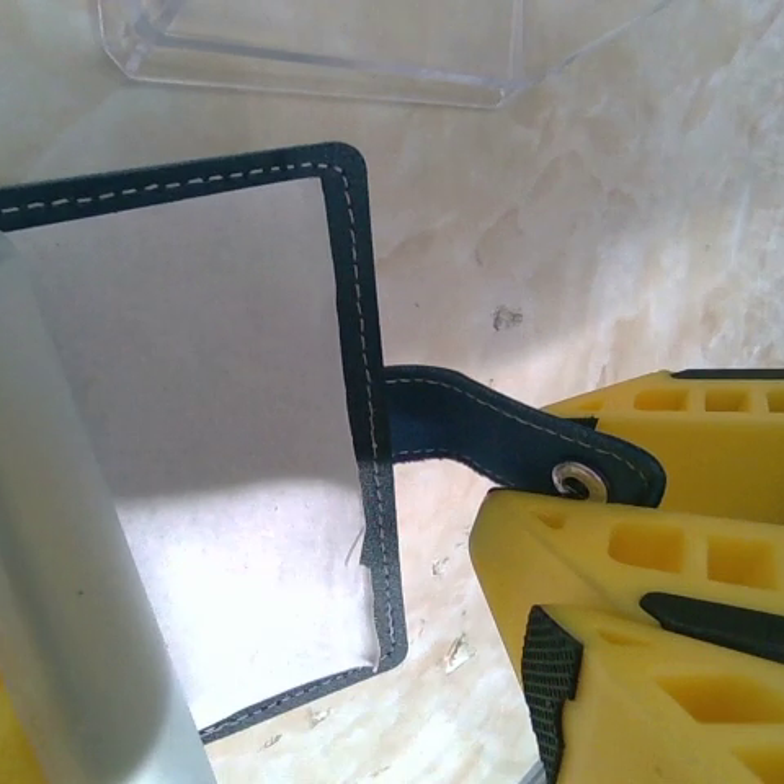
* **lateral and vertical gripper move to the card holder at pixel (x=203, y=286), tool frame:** left by 2 centimeters / up by 5 centimeters
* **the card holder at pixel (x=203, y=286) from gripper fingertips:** 5 centimeters
